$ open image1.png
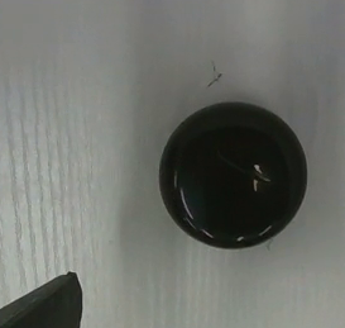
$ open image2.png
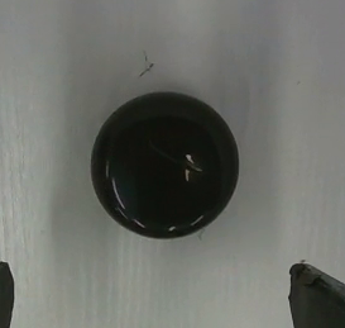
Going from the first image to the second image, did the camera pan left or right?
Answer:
right
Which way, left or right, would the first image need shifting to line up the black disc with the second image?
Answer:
left
